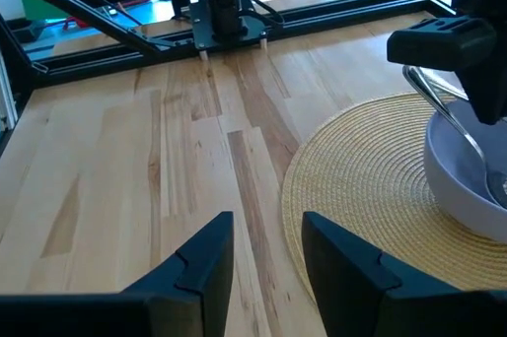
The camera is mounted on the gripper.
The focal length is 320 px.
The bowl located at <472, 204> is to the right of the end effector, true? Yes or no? Yes
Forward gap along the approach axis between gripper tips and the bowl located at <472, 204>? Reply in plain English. Along where the gripper points, the separation between its tips and the bowl located at <472, 204> is 10.8 cm.
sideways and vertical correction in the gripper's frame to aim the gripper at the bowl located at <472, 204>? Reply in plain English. The in-plane displacement from the gripper axis to the bowl located at <472, 204> amounts to 15.4 cm right and 4.7 cm down.
